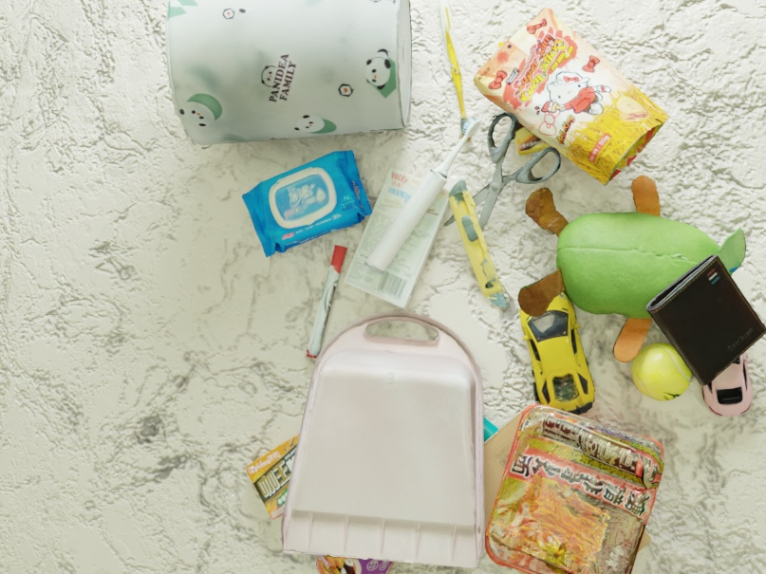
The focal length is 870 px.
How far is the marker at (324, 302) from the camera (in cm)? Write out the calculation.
Edges: (341, 246), (311, 358)
Physical size across the view ~ 14.6 cm
Apparent size = sqrt((341 - 311)**2 + (358 - 246)**2) = 116 px
Distance = focal length * physical size / apparent size = 870 * 14.6 / 116 = 109.5 cm
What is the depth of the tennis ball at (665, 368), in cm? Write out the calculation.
Edges: (631, 372), (691, 372)
Physical size across the view ~ 6.9 cm
Apparent size = 691 - 631 = 60 px
Distance = focal length * physical size / apparent size = 870 * 6.9 / 60 = 100.0 cm
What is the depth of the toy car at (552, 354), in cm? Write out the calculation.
Edges: (553, 299), (582, 413)
Physical size across the view ~ 13.9 cm
Apparent size = sqrt((582 - 553)**2 + (413 - 299)**2) = 118 px
Distance = focal length * physical size / apparent size = 870 * 13.9 / 118 = 102.5 cm
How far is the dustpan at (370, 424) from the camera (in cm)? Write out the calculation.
Edges: (384, 314), (384, 561)
Physical size across the view ~ 28.7 cm
Apparent size = 561 - 314 = 247 px
Distance = focal length * physical size / apparent size = 870 * 28.7 / 247 = 101.1 cm
